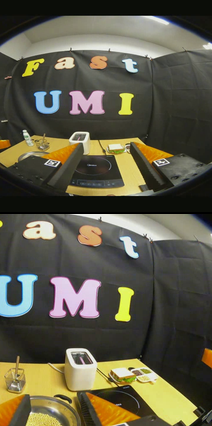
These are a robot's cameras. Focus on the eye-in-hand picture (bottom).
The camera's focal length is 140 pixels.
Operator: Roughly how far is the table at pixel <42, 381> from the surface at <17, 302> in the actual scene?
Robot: 586 mm
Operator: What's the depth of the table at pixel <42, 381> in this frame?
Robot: 580 mm
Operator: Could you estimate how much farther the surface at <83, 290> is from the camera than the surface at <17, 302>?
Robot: 186 mm
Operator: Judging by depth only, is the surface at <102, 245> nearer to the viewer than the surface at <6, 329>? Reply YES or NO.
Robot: NO
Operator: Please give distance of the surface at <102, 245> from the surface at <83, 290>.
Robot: 476 mm
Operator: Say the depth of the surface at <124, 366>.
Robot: 877 mm
